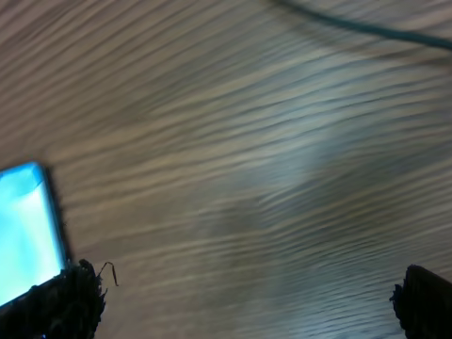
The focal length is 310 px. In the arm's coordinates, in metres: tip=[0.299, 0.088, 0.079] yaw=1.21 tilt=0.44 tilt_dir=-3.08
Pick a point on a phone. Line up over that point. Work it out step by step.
Phone: pixel (7, 198)
Where the gripper would land: (285, 222)
Offset right in the picture ≈ -0.199 m
Offset up in the picture ≈ 0.008 m
Picture right, in the arm's axes = (cos(yaw), sin(yaw)) = (cos(1.21), sin(1.21)) = (0.353, 0.936)
Picture up, in the arm's axes = (-sin(yaw), cos(yaw)) = (-0.936, 0.353)
Move = offset right * picture right + offset up * picture up = -0.199 * (0.353, 0.936) + 0.008 * (-0.936, 0.353) = (-0.078, -0.183) m
Goal = tip + move = (0.299, 0.088) + (-0.078, -0.183) = (0.221, -0.095) m
Length of the move = sqrt((-0.078)^2 + (-0.183)^2) = 0.199 m
Lined up to begin with (within 0.02 m)? 0.199 >= 0.02, so no
